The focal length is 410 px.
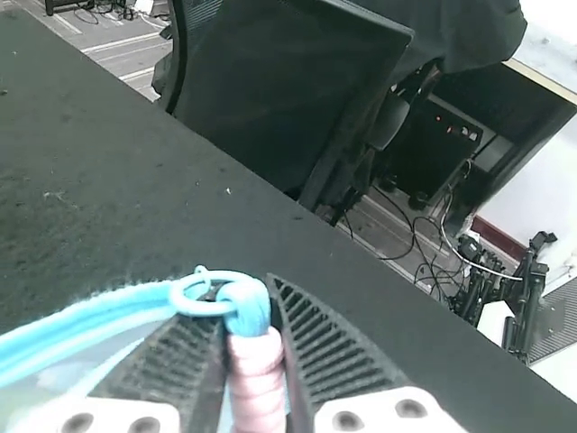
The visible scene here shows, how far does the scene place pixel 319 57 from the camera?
1.962ft

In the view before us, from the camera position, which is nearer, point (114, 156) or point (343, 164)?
point (114, 156)

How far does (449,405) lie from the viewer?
0.389 meters

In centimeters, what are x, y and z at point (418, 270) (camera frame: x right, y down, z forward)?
(54.1, 22.5, 163.2)

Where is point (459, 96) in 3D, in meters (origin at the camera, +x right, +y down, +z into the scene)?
(0.625, -0.417, 1.456)

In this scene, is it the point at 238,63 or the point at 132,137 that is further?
the point at 238,63

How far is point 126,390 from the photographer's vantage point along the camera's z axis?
8.0 centimetres

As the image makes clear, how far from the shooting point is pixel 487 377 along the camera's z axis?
16.56 inches

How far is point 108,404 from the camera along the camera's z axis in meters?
0.074

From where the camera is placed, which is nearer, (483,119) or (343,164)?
(343,164)

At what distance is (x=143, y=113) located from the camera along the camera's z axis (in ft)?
1.700

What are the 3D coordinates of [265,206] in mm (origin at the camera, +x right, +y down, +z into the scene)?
(-20, -9, 479)

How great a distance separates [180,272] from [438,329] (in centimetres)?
27.8

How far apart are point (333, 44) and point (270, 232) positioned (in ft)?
0.988

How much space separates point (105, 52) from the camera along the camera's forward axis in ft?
6.251

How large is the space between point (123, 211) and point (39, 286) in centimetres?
10.5

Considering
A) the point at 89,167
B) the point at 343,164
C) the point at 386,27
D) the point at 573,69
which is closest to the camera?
the point at 89,167

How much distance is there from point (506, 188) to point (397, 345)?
1425 mm

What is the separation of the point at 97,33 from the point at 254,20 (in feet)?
5.651

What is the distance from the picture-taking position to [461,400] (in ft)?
1.303

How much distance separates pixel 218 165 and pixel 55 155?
6.90 inches

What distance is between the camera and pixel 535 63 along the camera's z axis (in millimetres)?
1289

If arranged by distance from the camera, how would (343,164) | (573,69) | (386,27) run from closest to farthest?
(386,27) < (343,164) < (573,69)
